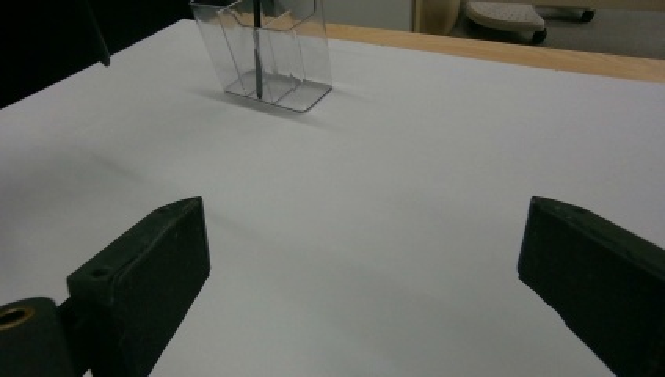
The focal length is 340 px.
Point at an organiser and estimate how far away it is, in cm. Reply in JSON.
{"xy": [270, 60], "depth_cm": 32.6}
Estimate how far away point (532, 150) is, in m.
0.278
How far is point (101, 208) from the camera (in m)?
0.293
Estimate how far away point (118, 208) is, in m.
0.290
